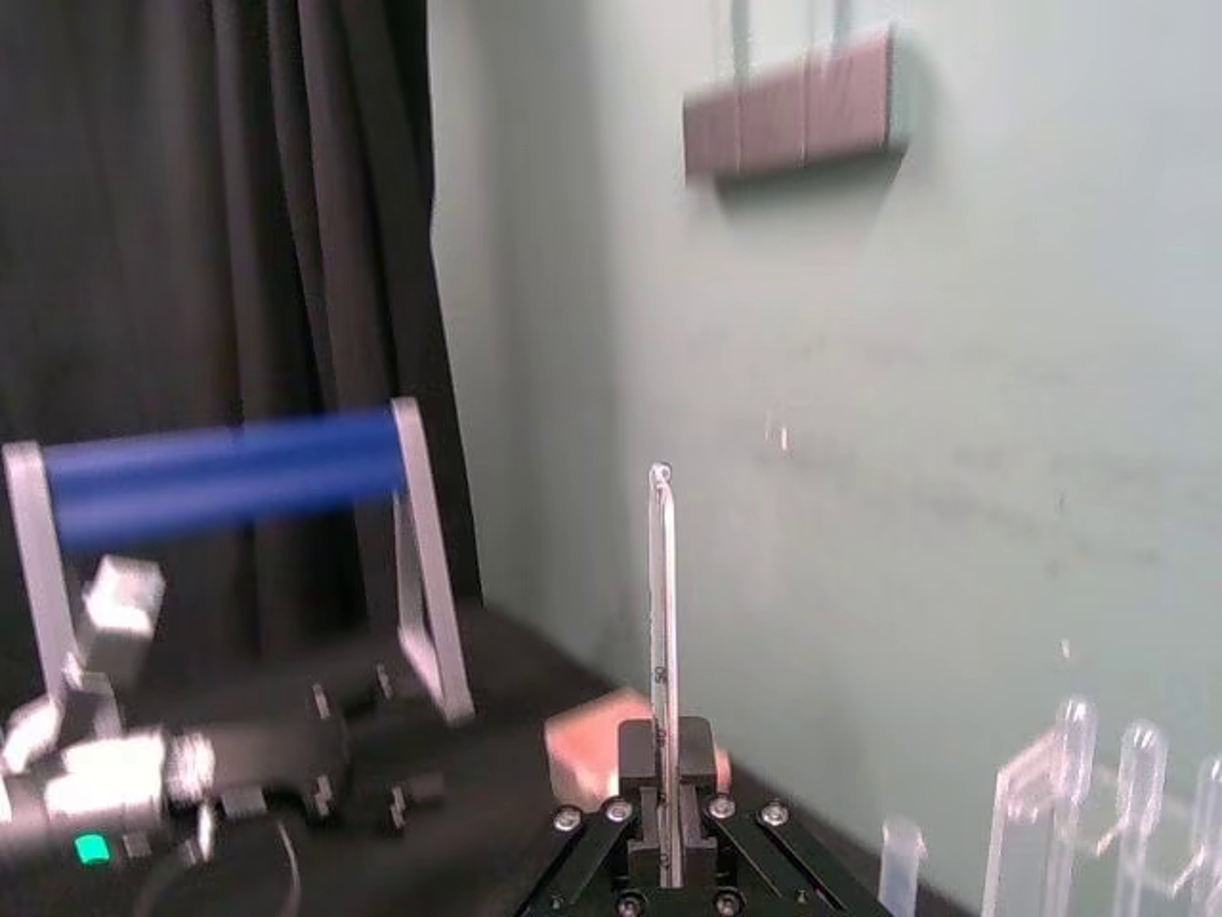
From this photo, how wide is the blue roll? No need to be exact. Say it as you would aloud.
seventy-eight millimetres
